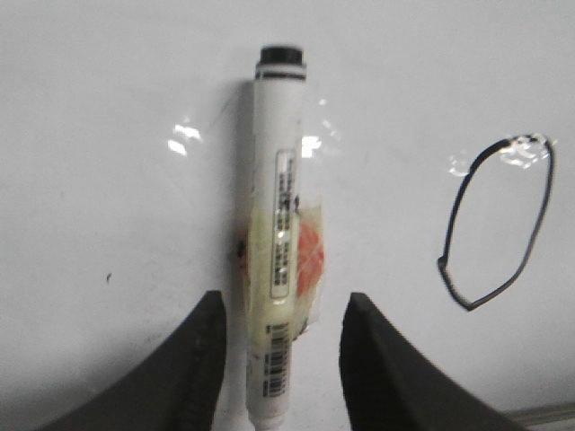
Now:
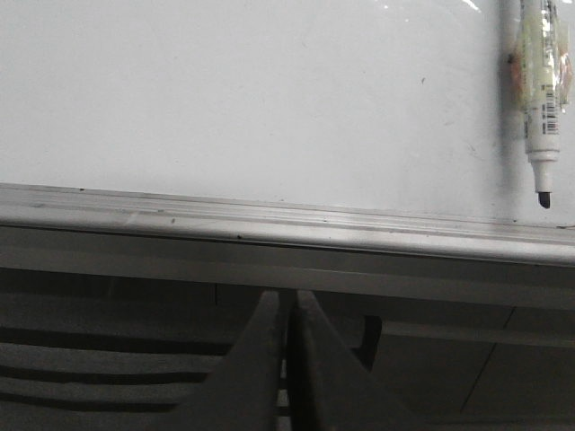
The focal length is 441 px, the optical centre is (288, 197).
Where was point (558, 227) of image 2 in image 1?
out of view
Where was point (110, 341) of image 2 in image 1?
out of view
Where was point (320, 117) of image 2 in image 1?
out of view
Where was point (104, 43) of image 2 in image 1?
out of view
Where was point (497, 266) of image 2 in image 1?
out of view
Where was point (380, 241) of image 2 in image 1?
out of view
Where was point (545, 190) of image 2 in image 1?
out of view
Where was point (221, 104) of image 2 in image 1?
out of view
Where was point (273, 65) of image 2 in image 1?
out of view
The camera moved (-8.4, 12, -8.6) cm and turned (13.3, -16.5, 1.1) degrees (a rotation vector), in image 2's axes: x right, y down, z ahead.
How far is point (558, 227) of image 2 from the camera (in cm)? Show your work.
Same point in image 1: out of view, so can't triangulate
Depth by eye: about 22.7 cm
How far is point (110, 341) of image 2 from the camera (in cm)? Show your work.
Same point in image 1: out of view, so can't triangulate
Depth by eye: about 33.6 cm
